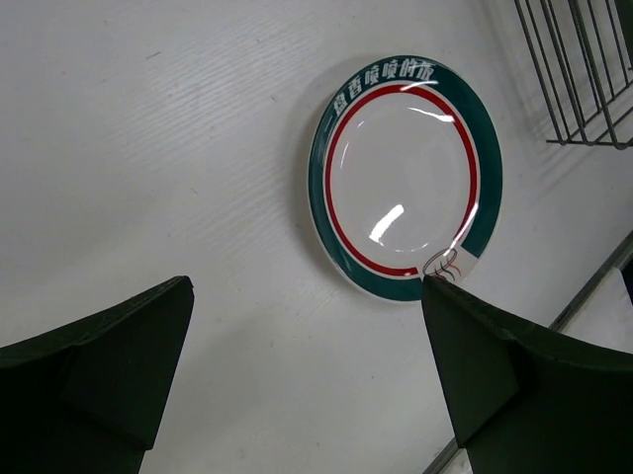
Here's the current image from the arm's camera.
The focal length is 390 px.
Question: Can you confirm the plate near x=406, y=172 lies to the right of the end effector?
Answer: Yes.

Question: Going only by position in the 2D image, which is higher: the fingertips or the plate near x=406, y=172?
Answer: The plate near x=406, y=172.

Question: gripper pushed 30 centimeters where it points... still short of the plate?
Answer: No.

